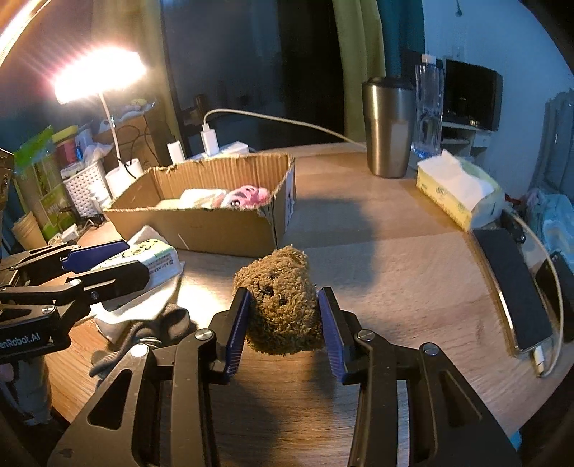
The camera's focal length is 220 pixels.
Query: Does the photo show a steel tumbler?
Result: yep
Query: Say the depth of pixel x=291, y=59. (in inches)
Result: 26.5 in
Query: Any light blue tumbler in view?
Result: nope
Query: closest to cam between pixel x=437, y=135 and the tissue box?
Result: the tissue box
